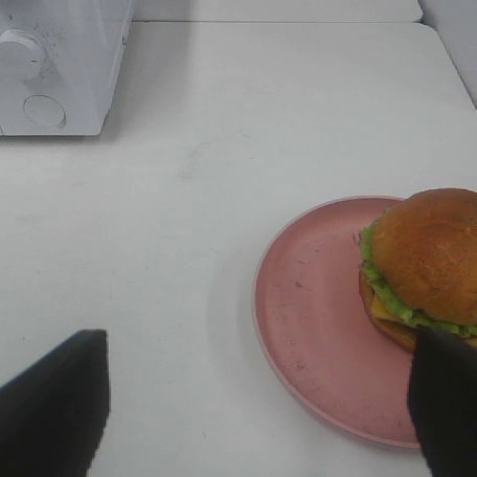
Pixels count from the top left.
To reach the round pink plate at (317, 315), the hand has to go right.
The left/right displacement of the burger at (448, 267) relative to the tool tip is 115 mm right.
